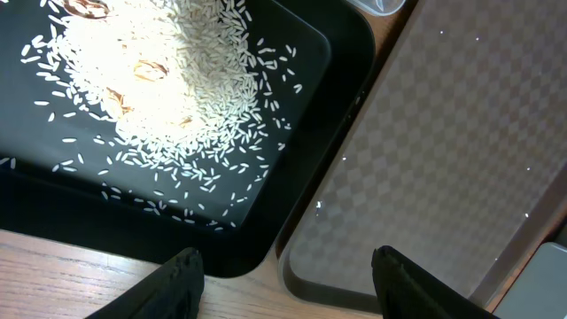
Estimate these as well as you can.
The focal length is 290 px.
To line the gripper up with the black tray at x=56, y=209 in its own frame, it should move 13.7 cm left and 2.9 cm down.
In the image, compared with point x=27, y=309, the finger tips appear higher.
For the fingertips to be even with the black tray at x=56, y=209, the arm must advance 6.9 cm.
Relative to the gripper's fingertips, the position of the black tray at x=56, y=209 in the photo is higher.
